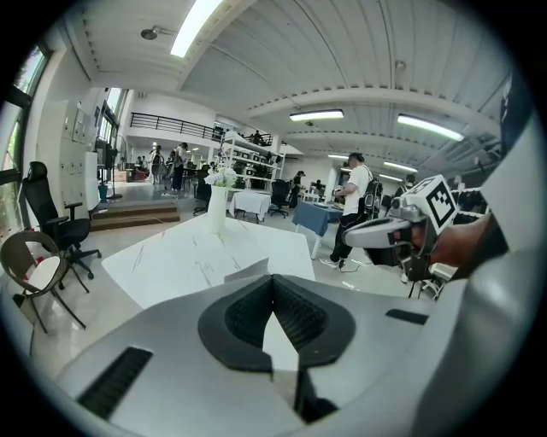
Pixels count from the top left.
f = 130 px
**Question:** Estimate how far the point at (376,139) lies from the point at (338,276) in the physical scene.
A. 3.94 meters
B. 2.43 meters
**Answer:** A

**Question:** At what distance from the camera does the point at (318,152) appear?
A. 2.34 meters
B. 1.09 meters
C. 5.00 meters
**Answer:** C

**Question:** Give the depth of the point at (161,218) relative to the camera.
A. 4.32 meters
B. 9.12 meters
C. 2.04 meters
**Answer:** C

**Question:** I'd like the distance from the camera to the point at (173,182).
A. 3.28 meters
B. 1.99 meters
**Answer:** A

